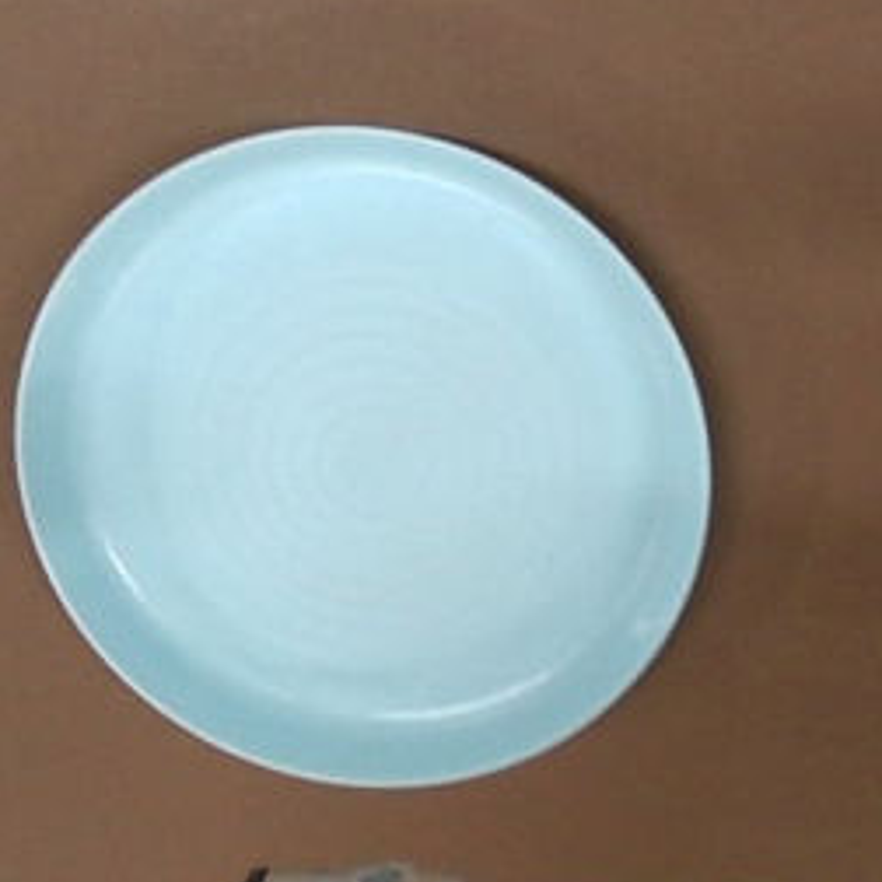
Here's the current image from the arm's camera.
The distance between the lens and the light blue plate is 37.4 centimetres.
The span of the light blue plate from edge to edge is 18.5 centimetres.
